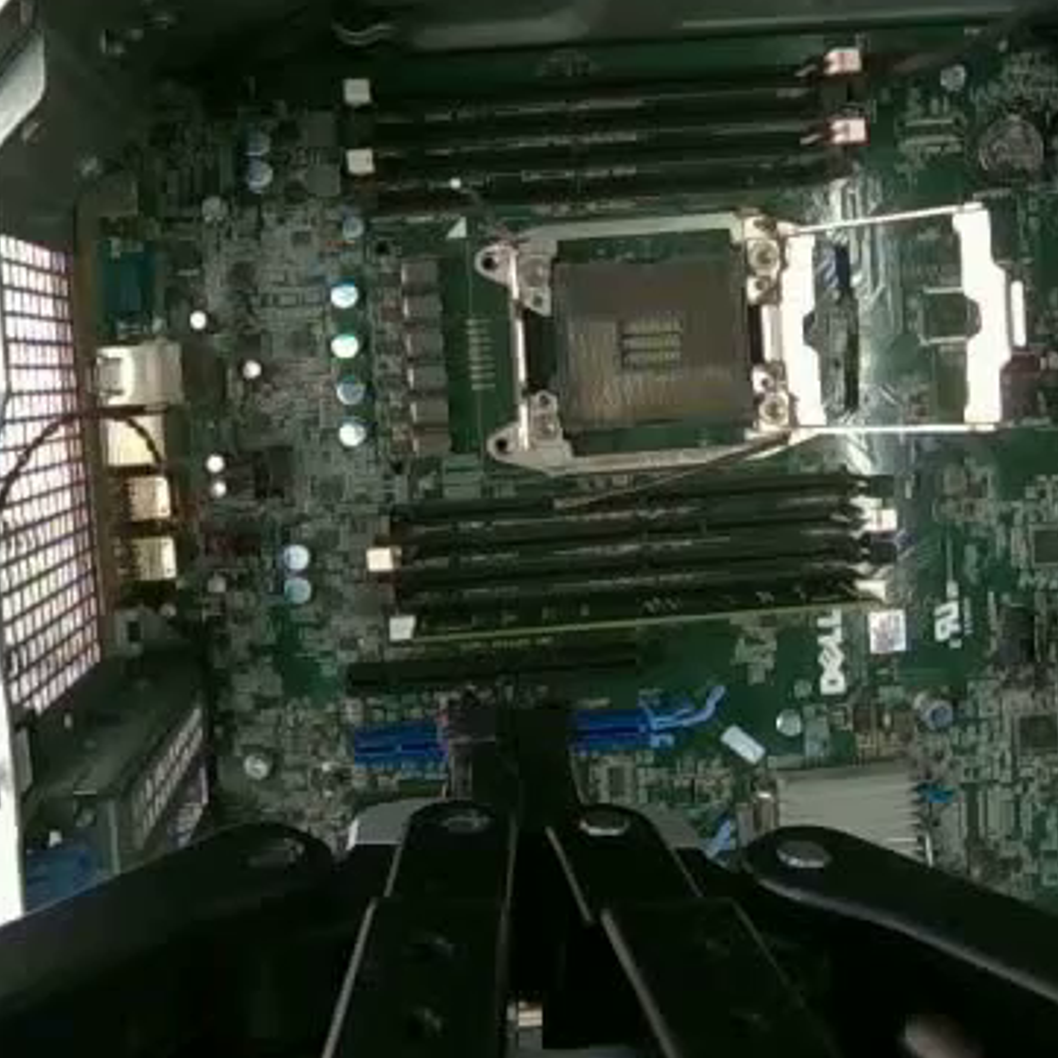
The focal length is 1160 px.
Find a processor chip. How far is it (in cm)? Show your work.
Location: (655, 335)
Edge pixels: (558, 349), (745, 336)
Size in pixels = √((745 - 558)² + (349 - 336)²) = 187 px
Real size ≈ 5.7 cm
Depth = focal length × real size / size in pixels = 1160 × 5.7 / 187 = 35.4 cm
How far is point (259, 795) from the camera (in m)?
0.355
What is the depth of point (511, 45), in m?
0.347
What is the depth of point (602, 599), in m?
0.353
